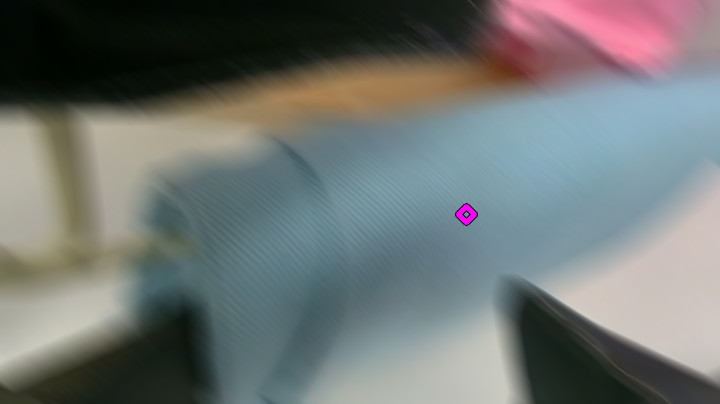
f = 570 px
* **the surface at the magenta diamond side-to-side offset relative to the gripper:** right: 2.8 cm
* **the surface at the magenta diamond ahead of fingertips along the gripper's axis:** 2.1 cm
